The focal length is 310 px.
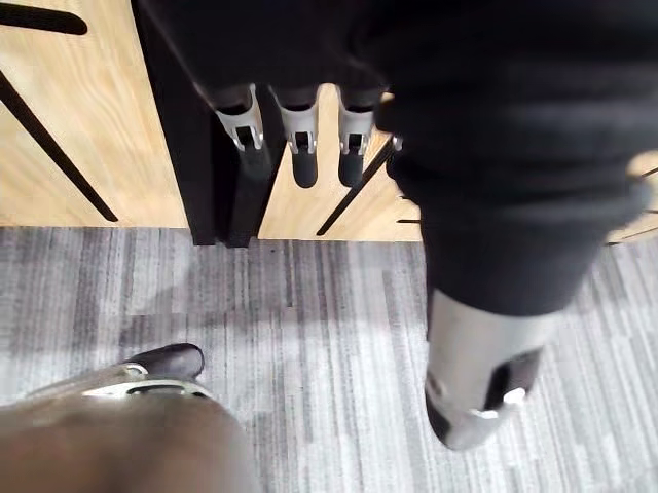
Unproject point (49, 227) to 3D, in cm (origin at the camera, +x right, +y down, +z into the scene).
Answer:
(-53.9, -5.2, 57.9)

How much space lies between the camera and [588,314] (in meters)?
0.951

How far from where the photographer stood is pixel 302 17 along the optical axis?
6.1cm

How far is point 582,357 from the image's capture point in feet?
2.931

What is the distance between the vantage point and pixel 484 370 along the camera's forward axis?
7.9 centimetres

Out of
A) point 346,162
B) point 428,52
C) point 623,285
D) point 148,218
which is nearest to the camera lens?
point 428,52

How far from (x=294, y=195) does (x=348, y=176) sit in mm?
296

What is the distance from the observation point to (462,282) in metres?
0.072

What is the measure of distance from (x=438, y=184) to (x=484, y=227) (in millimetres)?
13

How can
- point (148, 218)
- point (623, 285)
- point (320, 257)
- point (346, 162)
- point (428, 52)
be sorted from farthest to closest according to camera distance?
1. point (623, 285)
2. point (320, 257)
3. point (148, 218)
4. point (346, 162)
5. point (428, 52)

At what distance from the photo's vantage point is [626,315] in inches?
39.47

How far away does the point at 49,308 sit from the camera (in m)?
0.557

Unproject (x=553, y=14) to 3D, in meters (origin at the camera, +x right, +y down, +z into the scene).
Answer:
(0.030, -0.034, 0.043)

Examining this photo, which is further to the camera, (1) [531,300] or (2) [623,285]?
(2) [623,285]

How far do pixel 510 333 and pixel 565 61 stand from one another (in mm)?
54

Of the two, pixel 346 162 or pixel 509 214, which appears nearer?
pixel 509 214

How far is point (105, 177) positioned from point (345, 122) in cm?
37.3

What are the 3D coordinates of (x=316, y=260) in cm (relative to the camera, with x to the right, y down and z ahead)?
(-5.2, 1.2, 73.1)

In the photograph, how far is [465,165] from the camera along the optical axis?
60 millimetres

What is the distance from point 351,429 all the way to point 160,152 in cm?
60.3

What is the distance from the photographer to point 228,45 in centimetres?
7.2

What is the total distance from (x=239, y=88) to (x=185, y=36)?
0.137 ft
